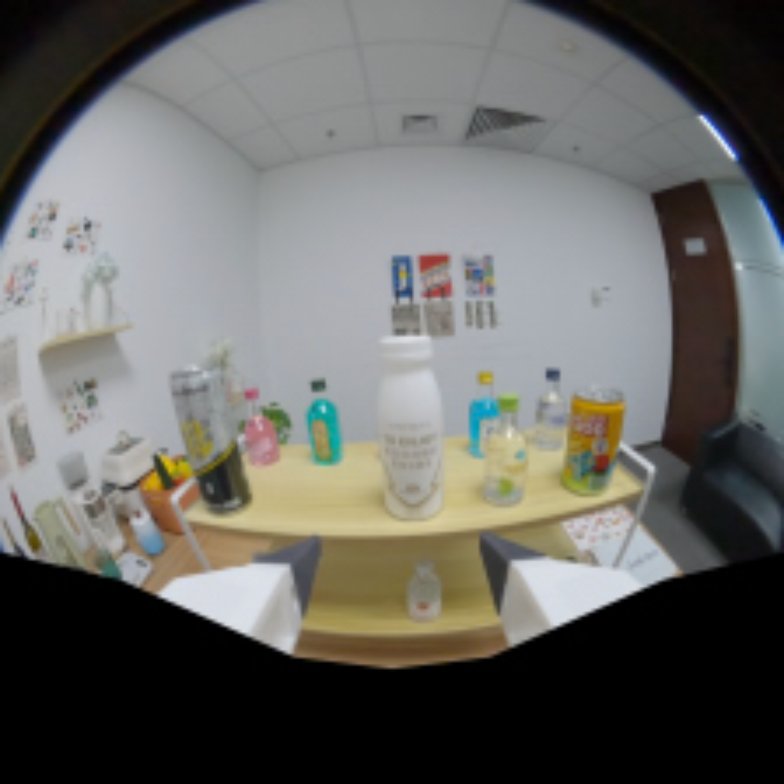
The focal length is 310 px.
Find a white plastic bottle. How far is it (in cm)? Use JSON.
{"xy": [411, 397], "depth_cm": 22.0}
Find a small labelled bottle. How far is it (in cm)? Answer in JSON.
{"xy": [505, 449], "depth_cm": 23.7}
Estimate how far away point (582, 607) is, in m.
0.052
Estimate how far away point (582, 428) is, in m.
0.227
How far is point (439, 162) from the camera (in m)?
1.696
